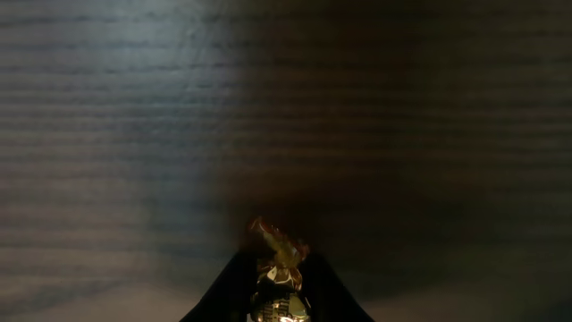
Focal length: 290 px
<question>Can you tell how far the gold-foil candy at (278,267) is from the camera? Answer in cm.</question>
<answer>8.8</answer>
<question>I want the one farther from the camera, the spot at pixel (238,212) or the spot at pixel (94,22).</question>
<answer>spot at pixel (238,212)</answer>
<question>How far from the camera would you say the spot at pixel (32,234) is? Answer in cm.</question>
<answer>9.4</answer>
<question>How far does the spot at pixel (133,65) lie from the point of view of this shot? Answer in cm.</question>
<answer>7.4</answer>
